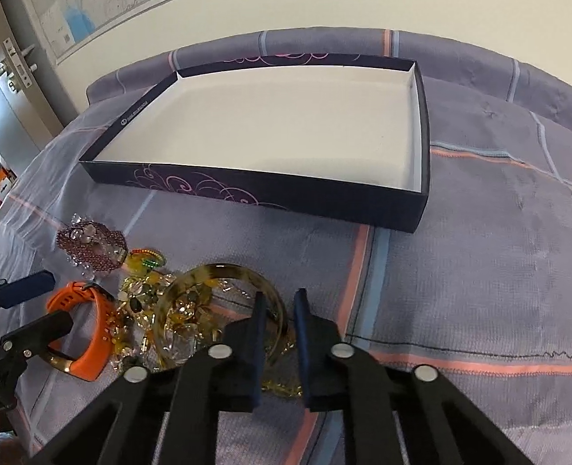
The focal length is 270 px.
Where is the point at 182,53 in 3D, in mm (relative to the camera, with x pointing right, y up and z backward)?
(-165, 289, -347)

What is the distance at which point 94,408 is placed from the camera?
4.8cm

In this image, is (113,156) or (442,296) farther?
(113,156)

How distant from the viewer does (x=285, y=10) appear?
0.27 m

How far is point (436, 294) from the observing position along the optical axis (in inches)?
4.57

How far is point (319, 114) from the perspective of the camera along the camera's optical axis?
0.22 m

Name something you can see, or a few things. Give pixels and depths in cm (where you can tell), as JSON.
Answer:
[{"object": "orange band", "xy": [90, 325]}, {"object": "navy box", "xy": [255, 191], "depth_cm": 15.7}, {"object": "door handle", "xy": [10, 72]}, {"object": "amber bangle", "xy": [228, 272]}]

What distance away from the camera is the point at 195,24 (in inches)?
12.49

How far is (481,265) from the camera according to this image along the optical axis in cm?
11.8

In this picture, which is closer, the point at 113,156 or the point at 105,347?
the point at 105,347

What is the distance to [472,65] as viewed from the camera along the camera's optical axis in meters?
0.22

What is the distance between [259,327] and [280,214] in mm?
84

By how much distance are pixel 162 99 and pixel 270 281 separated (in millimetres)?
289

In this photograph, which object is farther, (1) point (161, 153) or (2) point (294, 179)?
(1) point (161, 153)

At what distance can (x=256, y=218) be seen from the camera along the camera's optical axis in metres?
0.16

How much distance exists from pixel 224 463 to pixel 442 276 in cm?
13.7

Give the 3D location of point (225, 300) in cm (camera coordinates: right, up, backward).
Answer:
(-3.1, -3.5, -13.6)

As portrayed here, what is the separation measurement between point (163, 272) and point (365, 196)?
12.2 centimetres
